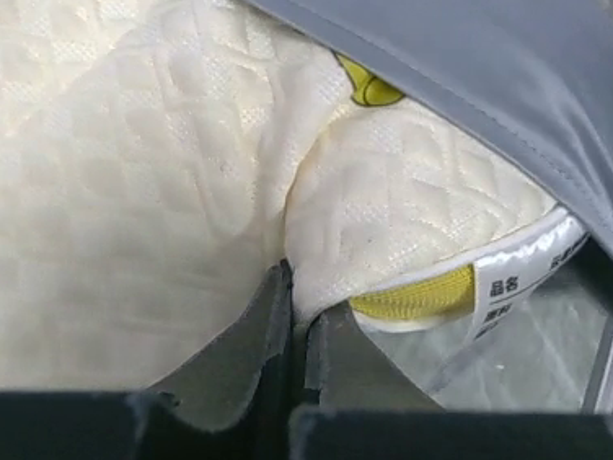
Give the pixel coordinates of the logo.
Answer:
(370, 85)

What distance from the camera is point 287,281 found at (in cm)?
13.6

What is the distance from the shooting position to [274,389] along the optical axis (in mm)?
86

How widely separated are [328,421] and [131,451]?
1.2cm

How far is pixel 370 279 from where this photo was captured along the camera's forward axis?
0.12 meters

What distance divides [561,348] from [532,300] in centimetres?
3.8

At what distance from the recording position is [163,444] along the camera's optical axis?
0.04 m

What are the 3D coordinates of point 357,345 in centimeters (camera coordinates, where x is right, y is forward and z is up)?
(0.8, 9.9, -1.8)

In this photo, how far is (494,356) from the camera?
381mm

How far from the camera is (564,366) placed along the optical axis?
1.337 ft

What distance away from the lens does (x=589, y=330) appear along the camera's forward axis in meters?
0.43

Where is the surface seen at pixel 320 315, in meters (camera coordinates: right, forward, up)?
(0.003, 0.114, -0.015)

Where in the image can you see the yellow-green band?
(411, 299)

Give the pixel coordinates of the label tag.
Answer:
(509, 291)

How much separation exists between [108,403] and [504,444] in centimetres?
2.1

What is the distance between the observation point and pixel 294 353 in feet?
0.33

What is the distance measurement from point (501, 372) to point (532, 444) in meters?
0.37
